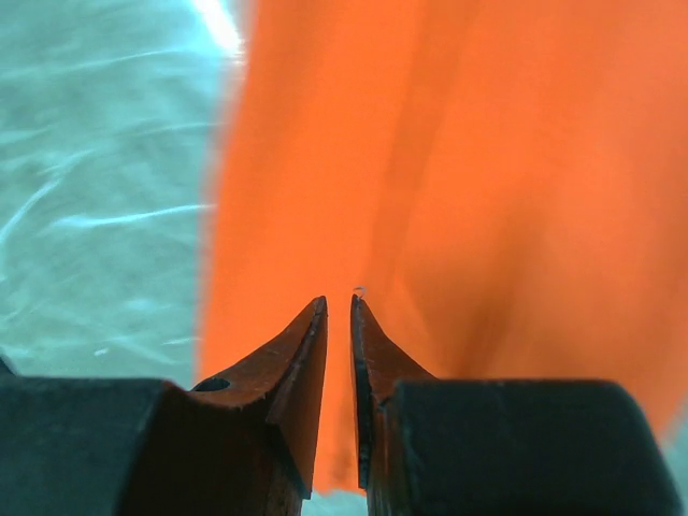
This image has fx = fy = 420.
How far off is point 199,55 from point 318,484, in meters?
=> 0.251 m
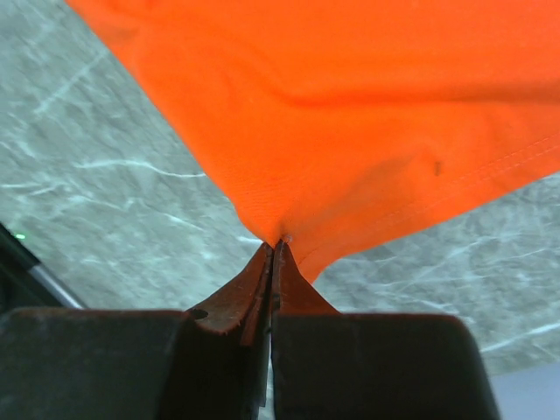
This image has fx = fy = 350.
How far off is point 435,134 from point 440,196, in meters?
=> 0.035 m
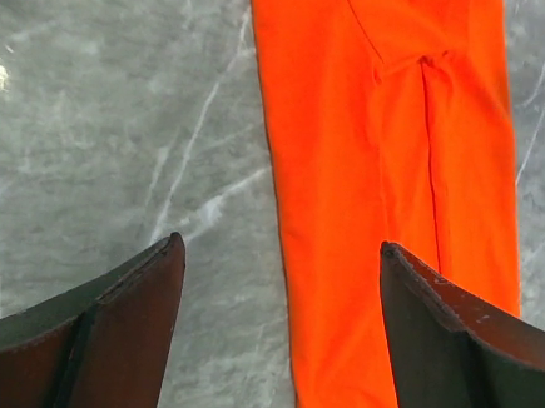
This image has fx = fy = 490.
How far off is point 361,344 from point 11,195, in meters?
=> 0.243 m
